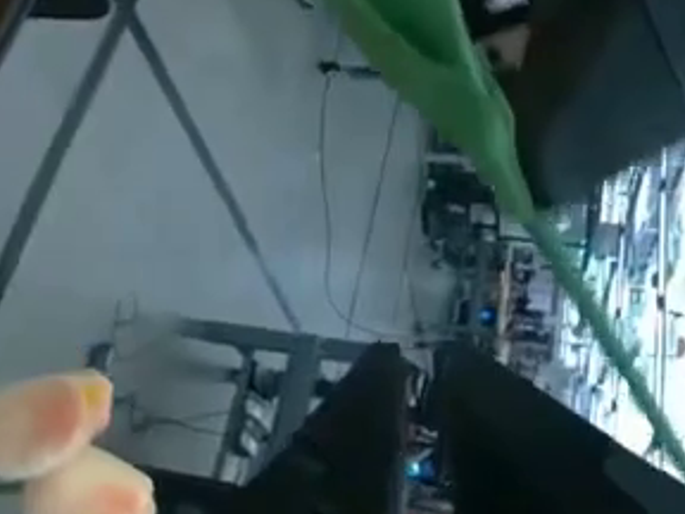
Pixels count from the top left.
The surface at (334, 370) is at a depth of 2.89 m.
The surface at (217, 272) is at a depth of 3.17 m.
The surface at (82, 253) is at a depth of 2.24 m.
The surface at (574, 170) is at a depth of 0.14 m.
